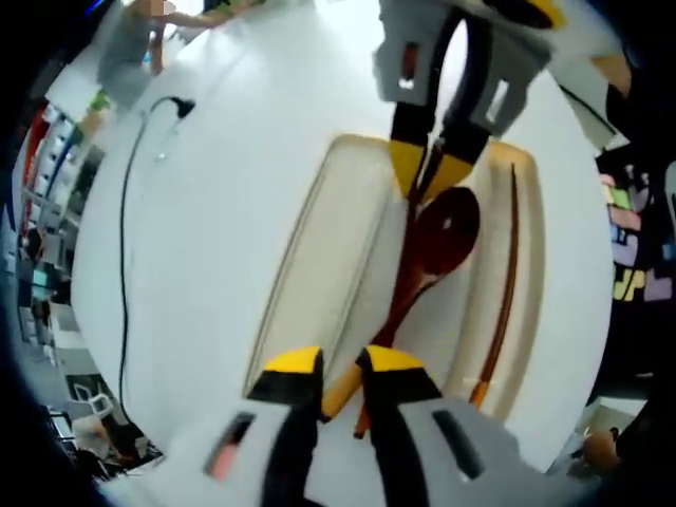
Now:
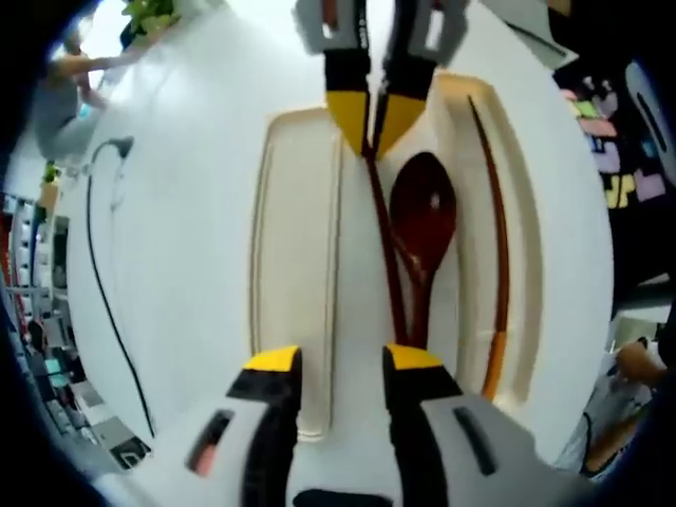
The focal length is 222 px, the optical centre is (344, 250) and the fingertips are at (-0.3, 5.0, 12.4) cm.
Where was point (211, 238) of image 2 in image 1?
[251, 222]
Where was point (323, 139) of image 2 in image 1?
[377, 169]
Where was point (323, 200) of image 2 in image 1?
[363, 223]
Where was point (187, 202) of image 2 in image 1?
[236, 182]
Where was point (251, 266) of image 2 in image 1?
[284, 259]
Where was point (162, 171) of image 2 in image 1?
[218, 144]
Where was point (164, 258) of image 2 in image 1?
[197, 224]
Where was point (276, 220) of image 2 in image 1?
[316, 227]
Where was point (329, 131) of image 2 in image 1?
[383, 163]
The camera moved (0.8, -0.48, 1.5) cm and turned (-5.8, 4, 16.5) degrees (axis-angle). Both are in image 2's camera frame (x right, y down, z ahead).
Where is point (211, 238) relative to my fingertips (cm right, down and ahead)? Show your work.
Same point in image 1: (251, 222)
Lens distortion: too large to triangulate
Estimated depth ~ 14.4 cm
Right of the camera ~ -9.9 cm
Down from the camera ~ -0.9 cm
From the fingertips = (right, down, depth) - fingertips = (-9.9, -0.9, 14.4) - (-0.3, 5.0, 12.4) = (-9.6, -5.9, 2.0) cm
Between the fingers? no
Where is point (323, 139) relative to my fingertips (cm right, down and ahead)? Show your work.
Same point in image 1: (377, 169)
Lens distortion: too large to triangulate
Estimated depth ~ 13.7 cm
Right of the camera ~ -1.4 cm
Down from the camera ~ -7.5 cm
From the fingertips = (right, down, depth) - fingertips = (-1.4, -7.5, 13.7) - (-0.3, 5.0, 12.4) = (-1.1, -12.5, 1.3) cm
Between the fingers? no
